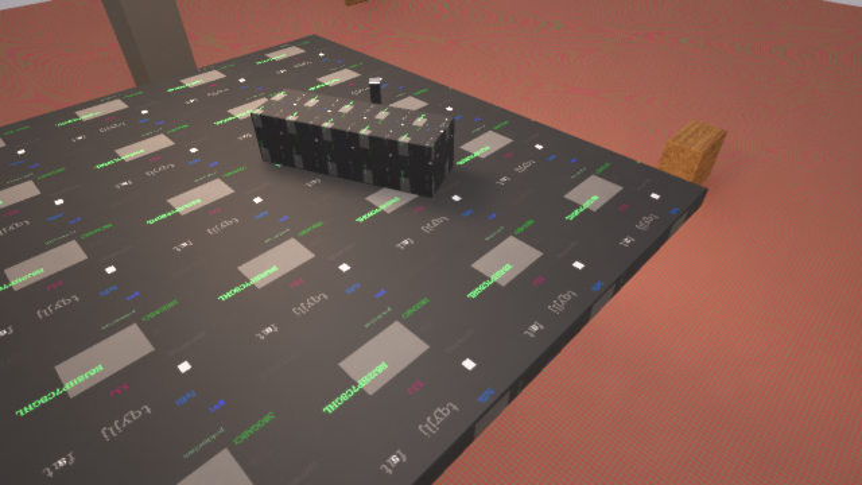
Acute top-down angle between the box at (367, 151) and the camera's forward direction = 68°
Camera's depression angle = 41°
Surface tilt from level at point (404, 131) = 0°
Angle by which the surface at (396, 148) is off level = 90°
